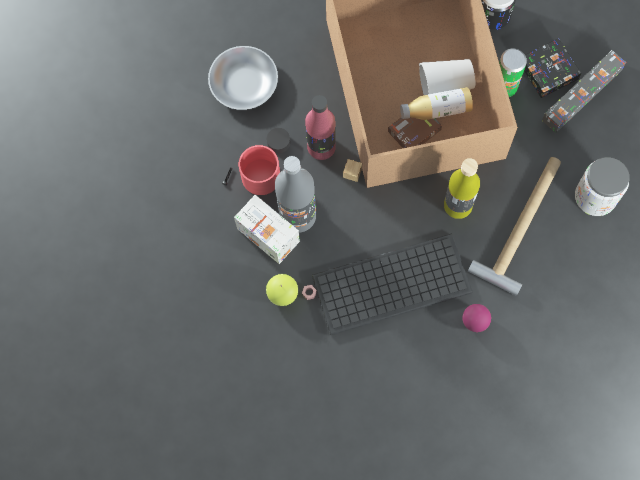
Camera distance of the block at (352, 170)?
239 cm
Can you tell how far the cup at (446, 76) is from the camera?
240 cm
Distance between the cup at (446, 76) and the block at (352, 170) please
28 cm
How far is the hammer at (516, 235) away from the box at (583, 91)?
35 cm
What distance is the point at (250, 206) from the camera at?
233 cm
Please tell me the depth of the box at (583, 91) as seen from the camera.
243 cm
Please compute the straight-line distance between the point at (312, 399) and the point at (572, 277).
58 cm
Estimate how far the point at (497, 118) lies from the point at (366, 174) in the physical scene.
30 cm
